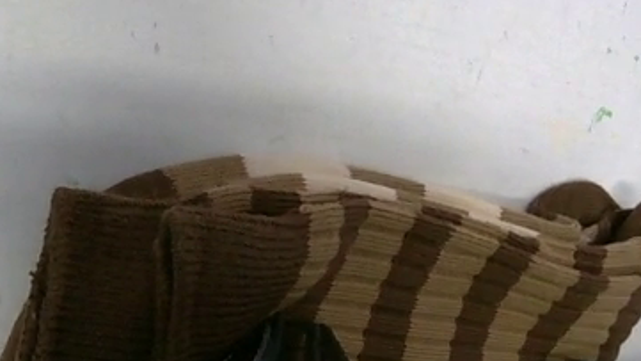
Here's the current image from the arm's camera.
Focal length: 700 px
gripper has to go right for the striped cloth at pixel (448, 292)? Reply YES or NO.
YES
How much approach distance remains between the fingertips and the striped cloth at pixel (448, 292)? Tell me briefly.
Close to 19 millimeters.
